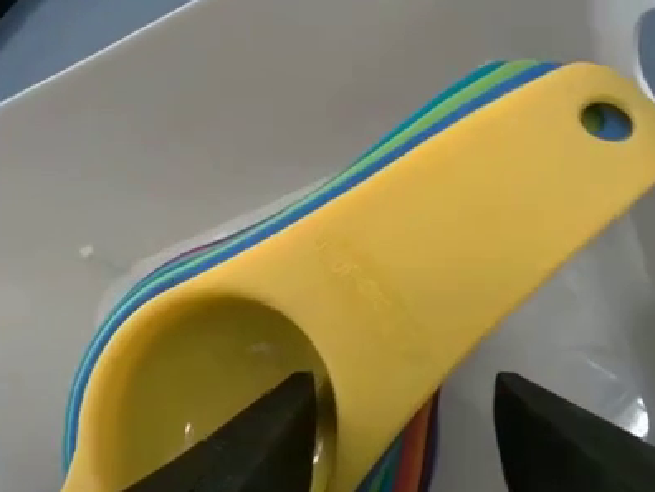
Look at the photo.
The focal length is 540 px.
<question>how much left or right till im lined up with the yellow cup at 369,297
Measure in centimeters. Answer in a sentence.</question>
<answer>The arm's lateral step to align the jaws with the yellow cup at 369,297 is 0.8 cm left.</answer>
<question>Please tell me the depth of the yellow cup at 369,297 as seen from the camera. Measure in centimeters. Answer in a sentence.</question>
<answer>Looking through the camera, the yellow cup at 369,297 is about 9.4 cm away.</answer>
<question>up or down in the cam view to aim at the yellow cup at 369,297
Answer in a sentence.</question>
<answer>In image space, the end effector points at the yellow cup at 369,297 after moving up.</answer>
